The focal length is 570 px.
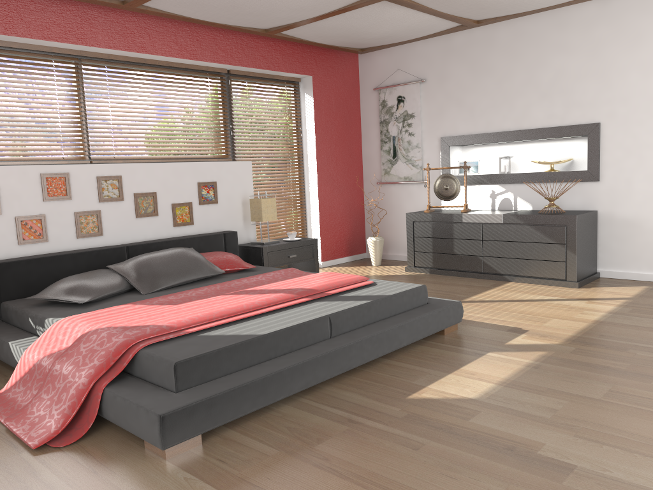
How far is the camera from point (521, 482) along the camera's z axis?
1.86 metres

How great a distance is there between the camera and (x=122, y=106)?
4.77 metres

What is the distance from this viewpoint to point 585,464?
76.9 inches

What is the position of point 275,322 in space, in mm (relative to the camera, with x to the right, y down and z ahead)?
(-255, 390, 2843)

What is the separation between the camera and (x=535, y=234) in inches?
193

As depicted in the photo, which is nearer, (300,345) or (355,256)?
(300,345)

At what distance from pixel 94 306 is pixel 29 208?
1.10 metres

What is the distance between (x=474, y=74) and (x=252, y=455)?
4707 mm

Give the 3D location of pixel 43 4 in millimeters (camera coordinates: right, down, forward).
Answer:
(-2049, -1744, 4097)

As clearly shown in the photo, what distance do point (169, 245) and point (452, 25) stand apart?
332 cm

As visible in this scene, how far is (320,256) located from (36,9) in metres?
3.56

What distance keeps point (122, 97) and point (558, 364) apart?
393 centimetres

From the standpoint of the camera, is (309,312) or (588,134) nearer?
(309,312)

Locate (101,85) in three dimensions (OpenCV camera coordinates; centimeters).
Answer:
(-184, -130, 460)

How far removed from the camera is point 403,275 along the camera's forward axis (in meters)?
5.66

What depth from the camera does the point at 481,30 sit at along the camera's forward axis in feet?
18.3

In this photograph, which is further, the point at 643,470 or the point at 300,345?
the point at 300,345

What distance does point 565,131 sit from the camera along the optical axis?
202 inches

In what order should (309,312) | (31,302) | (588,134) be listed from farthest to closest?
(588,134) > (31,302) > (309,312)

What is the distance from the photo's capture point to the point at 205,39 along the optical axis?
16.8ft

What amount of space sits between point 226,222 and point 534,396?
3.42m

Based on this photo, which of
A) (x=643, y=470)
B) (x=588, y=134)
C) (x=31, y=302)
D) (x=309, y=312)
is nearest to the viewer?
(x=643, y=470)

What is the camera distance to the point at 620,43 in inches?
187
